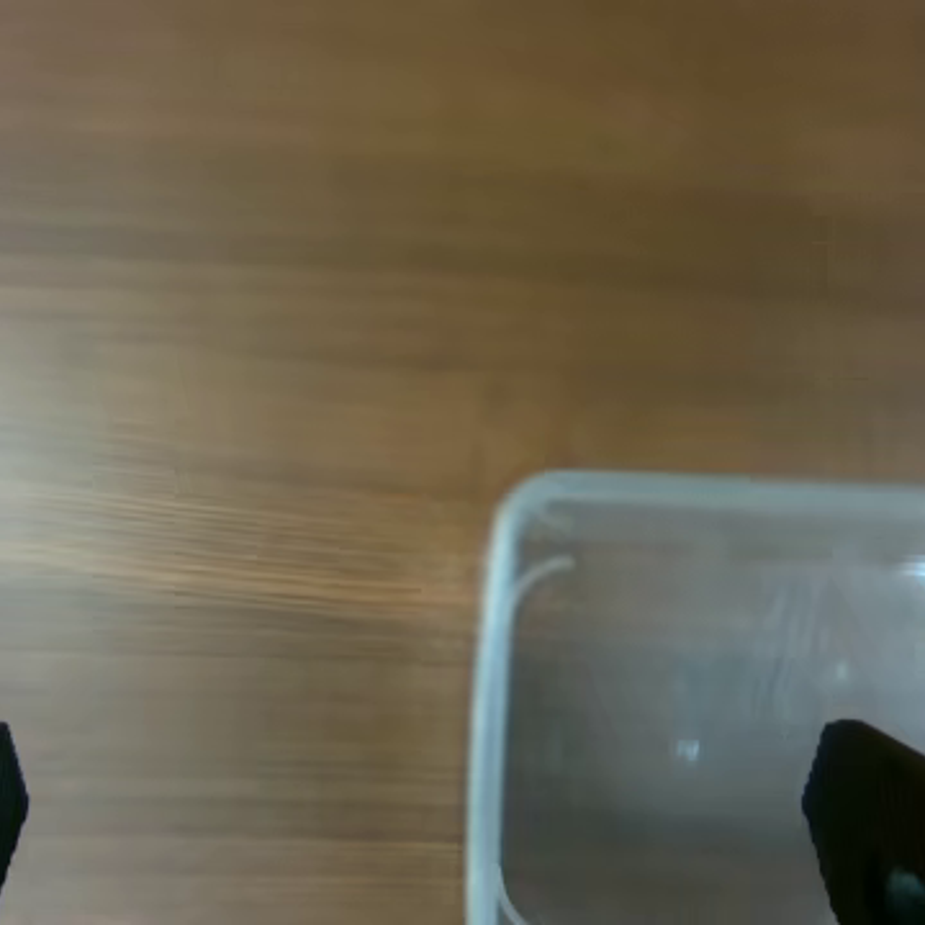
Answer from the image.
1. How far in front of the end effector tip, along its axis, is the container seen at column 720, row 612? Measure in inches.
8.2 inches or so.
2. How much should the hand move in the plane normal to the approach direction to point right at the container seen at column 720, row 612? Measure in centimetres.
It's 12.2 centimetres right and 13.2 centimetres down.
